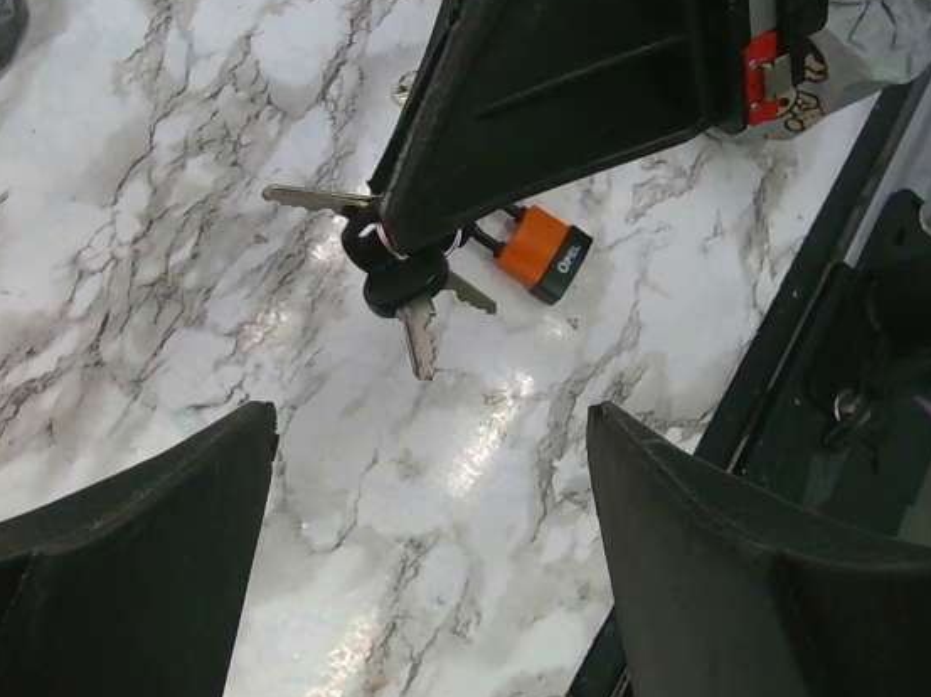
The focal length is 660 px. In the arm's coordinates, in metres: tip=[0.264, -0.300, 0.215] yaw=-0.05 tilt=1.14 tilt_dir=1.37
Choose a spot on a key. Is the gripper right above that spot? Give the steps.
Key: at (408, 298)
Going straight down, the gripper lands at: (327, 464)
Offset right in the image ≈ -0.005 m, ignoring height (the point only appears right of the landing spot because of the viewpoint)
Offset up in the image ≈ 0.028 m
Image right, in the arm's axes = (cos(yaw), sin(yaw)) = (cos(-0.05), sin(-0.05)) = (0.999, -0.050)
Image up, in the arm's axes = (-sin(yaw), cos(yaw)) = (0.050, 0.999)
Move = offset right · image right + offset up · image up = -0.005 · (0.999, -0.050) + 0.028 · (0.050, 0.999) = (-0.004, 0.028) m
New position = tip + move = (0.264, -0.300) + (-0.004, 0.028) = (0.260, -0.272) m
Distance to move = √((-0.004)² + 0.028²) = 0.028 m
Lined up (within 0.02 m)? 0.028 ≥ 0.02, so no
